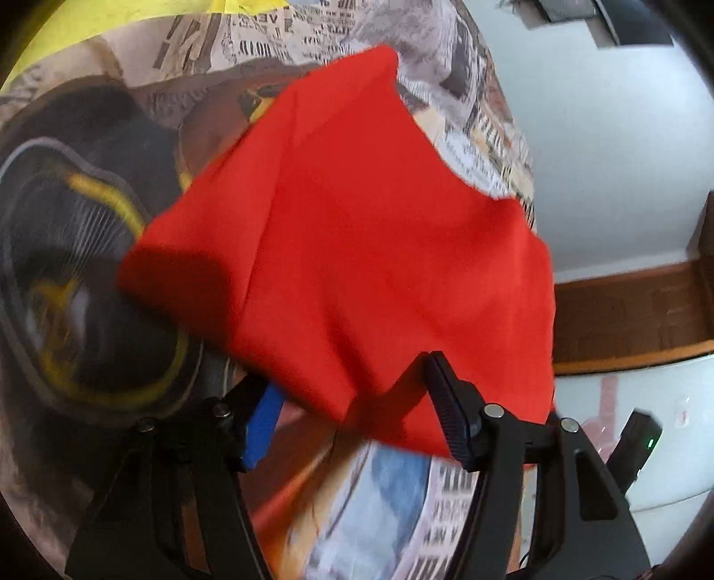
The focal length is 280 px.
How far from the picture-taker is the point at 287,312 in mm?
95

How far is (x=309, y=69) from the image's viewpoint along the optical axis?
18.4 cm

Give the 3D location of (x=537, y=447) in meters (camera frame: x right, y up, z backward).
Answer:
(0.054, -0.048, -0.058)

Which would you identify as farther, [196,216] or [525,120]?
[525,120]

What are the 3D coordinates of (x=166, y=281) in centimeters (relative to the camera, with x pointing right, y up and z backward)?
(-5.8, 0.2, -6.9)

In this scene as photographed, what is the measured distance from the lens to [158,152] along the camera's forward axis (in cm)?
7.5

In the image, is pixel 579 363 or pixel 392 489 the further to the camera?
pixel 579 363

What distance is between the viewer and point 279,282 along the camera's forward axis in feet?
0.317

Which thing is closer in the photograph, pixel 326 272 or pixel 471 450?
pixel 471 450

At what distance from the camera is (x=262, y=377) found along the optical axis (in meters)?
0.089

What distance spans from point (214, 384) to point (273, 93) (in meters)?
0.168

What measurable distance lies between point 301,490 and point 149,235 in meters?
0.119

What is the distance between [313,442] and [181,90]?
181mm

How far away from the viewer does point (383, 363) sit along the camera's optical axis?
11.0 cm

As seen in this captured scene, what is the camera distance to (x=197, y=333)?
8.0 centimetres

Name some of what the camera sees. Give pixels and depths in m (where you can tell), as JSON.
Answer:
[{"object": "red cloth", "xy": [357, 232], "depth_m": 0.131}, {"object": "brown wooden ledge", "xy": [625, 312]}]

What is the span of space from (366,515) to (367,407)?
2.74 inches

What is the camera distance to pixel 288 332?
0.306 feet
